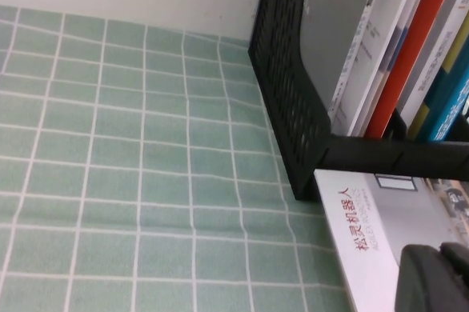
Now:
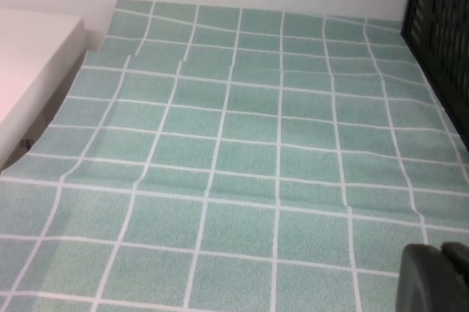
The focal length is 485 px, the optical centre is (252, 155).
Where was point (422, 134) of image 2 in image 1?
[255, 157]
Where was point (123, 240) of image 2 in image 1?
[8, 270]
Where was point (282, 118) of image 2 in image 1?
[144, 142]
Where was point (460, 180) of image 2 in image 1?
[277, 198]
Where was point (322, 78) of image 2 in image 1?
[179, 101]
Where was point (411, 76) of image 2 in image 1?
[252, 98]
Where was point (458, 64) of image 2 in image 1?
[285, 100]
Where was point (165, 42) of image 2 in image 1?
[31, 56]
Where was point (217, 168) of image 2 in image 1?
[87, 195]
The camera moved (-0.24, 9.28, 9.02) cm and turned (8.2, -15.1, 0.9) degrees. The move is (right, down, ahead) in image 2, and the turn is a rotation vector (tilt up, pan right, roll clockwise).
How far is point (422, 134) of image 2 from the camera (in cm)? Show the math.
In image 1: (255, 157)
Lens distortion: small
Without the rotation = (255, 157) rotated by (-8.2, 15.1, -0.9) degrees = (388, 228)
Disparity in y = 228 - 134 = 94 px
Pixels from centre = 228 - 155 = 73 px
Depth = (focal length * move down - pixels from centre * move ahead) / disparity = (485 * 9.28 - 73 * 9.02) / 94 = (4500.8 - 658.46) / 94 = 3842.34 / 94 = 40.9 cm
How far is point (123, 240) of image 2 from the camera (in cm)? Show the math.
In image 1: (8, 270)
Lens distortion: small
Without the rotation = (8, 270) rotated by (-8.2, 15.1, -0.9) degrees = (148, 335)
Disparity in y = 335 - 240 = 95 px
Pixels from centre = 335 - 155 = 180 px
Depth = (focal length * move down - pixels from centre * move ahead) / disparity = (485 * 9.28 - 180 * 9.02) / 95 = (4500.8 - 1623.6) / 95 = 2877.2 / 95 = 30.3 cm
